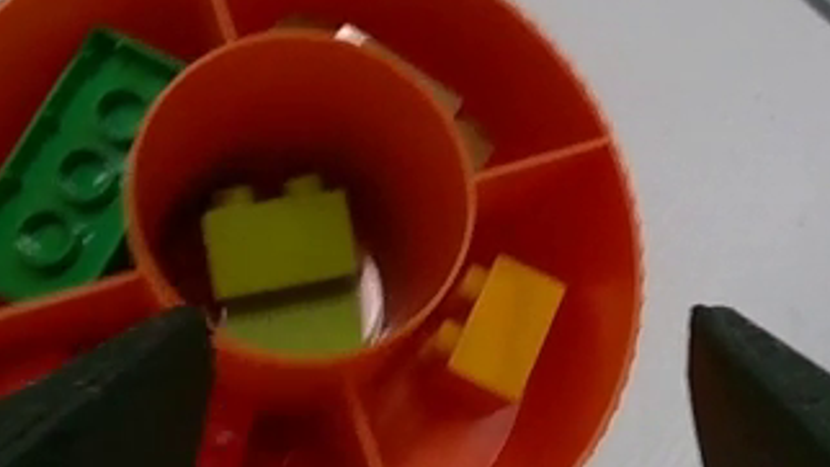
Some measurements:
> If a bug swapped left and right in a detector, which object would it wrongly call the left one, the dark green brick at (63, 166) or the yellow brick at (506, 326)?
the yellow brick
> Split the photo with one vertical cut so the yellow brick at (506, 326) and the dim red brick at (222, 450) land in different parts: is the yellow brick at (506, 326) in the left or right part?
right
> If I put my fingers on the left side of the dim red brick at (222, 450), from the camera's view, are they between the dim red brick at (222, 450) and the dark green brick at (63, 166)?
yes
